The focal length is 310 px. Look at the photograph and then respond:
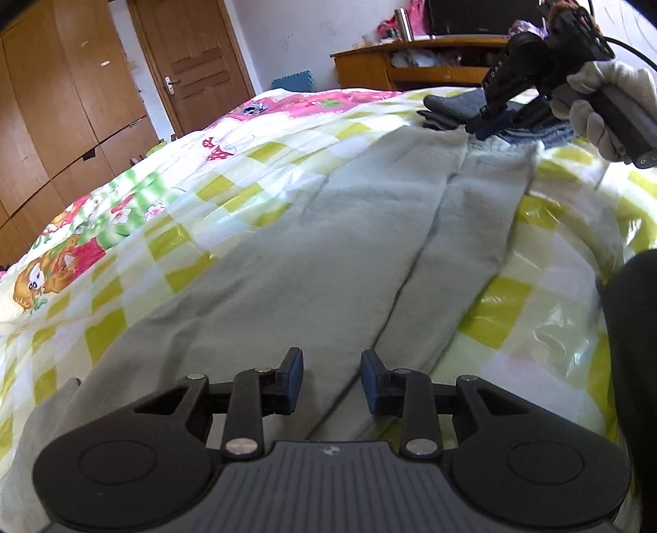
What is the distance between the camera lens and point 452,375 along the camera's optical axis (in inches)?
5.64

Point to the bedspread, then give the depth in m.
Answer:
[172,229], 0.379 m

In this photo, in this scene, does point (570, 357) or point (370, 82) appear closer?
point (570, 357)

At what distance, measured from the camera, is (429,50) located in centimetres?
104.2

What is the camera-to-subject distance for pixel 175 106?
2150mm

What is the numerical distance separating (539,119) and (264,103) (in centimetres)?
122.3

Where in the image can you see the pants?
(311, 262)

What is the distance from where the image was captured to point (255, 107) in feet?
3.49

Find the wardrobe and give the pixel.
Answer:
(53, 102)

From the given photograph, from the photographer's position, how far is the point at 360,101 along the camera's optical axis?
30.01 inches

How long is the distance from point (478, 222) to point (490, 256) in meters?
0.04

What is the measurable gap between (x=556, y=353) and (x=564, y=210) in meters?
0.14

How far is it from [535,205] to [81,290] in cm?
58.7

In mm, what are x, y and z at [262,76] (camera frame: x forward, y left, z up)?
(2481, 675, 2068)

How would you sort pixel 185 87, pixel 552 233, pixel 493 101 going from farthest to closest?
pixel 185 87
pixel 493 101
pixel 552 233

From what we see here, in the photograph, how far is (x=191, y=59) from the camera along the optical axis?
79.35 inches

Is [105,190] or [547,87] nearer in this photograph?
[547,87]

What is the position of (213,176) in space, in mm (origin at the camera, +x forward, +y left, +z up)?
(503, 212, 196)

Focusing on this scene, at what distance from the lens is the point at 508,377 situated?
5.27 inches

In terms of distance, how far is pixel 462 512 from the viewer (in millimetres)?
40
